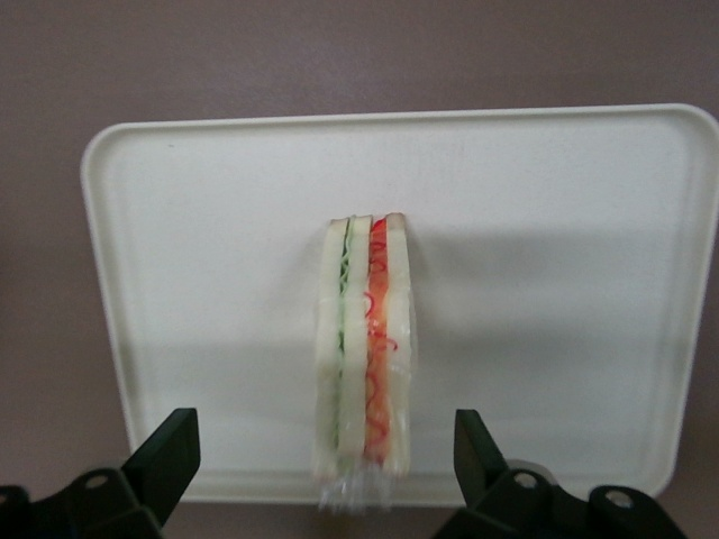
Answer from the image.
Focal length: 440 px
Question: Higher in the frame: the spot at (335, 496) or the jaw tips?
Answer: the jaw tips

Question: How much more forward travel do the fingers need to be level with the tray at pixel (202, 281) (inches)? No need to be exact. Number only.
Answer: 5

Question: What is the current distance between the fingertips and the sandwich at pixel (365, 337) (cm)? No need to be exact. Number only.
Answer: 5

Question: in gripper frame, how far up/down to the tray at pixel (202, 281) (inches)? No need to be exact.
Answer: 1 up

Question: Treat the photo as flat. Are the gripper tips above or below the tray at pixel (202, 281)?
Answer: below

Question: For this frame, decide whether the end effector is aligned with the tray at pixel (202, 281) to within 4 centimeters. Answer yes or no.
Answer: no

